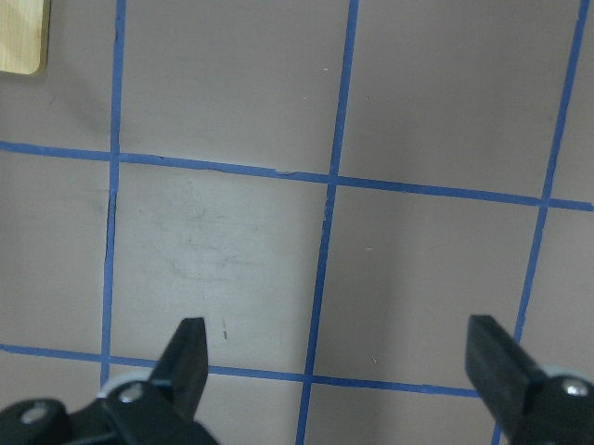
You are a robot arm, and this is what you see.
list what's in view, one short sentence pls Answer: A grey surface with a grid of blue lines, part of a tan object at the top left, and two dark gripper fingers at the bottom.
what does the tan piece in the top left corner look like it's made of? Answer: It looks like it's made of light-coloured wood.
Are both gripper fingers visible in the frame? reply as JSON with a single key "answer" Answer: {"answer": "yes"}
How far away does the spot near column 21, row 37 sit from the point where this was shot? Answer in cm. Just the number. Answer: 43.9
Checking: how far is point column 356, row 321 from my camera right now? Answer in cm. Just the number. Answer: 49.8
